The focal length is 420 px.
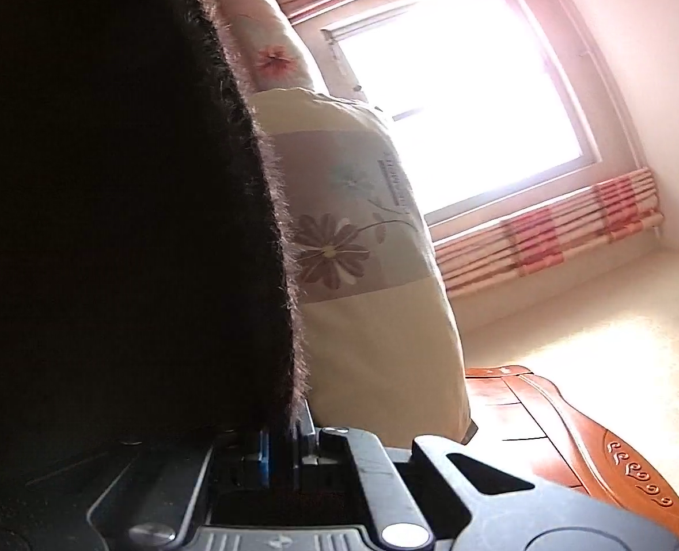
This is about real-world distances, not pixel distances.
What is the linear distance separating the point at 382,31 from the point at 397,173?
2154 mm

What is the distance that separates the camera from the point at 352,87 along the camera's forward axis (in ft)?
7.940

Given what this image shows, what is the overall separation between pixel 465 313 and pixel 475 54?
158.9cm

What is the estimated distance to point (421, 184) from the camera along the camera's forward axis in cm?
247.9

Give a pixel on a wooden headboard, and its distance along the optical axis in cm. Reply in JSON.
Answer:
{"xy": [611, 462], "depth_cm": 82.7}

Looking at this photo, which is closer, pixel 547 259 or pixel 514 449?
pixel 514 449

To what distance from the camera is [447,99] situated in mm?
2401

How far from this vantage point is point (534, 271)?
7.462 feet

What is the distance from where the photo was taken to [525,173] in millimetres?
2405

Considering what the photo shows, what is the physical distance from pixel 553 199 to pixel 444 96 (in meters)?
0.868

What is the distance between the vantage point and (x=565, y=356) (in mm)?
1610

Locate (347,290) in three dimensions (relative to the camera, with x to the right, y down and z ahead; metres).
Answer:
(0.010, 0.019, 0.551)

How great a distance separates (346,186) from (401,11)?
7.661 feet

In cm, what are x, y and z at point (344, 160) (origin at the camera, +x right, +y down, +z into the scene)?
(0.9, -16.4, 59.9)

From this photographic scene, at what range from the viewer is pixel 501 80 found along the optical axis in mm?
2354

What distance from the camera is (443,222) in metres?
2.392

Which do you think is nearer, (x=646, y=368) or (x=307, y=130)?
(x=307, y=130)

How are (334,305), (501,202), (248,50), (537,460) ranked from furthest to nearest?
(501,202)
(537,460)
(248,50)
(334,305)
